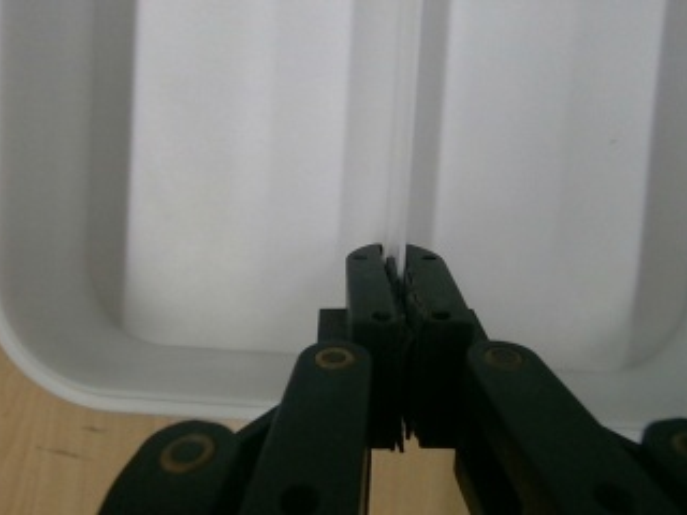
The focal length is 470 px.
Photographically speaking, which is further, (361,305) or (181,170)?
(181,170)

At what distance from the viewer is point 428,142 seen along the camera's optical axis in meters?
0.189

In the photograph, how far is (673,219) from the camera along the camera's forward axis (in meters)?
0.189

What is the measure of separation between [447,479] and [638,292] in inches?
6.43

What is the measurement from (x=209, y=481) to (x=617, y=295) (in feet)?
0.621

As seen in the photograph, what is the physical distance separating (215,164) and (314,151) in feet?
0.137

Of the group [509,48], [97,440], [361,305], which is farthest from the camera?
[97,440]

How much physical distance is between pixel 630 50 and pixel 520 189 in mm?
71

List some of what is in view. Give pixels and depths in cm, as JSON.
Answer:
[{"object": "tray", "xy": [209, 162], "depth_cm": 19.5}]

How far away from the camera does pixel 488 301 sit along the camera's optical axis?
7.58 inches

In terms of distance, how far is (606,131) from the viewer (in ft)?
0.620

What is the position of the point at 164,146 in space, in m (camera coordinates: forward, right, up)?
(0.195, -0.075, 0.046)

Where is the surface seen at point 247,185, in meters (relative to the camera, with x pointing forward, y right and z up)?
(0.195, -0.040, 0.030)

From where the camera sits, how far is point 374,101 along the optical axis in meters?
0.190

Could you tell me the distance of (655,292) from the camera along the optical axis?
0.190 metres

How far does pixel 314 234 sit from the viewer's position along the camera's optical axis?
0.193m

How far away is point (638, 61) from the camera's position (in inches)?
7.38

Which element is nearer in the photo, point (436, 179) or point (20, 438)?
point (436, 179)
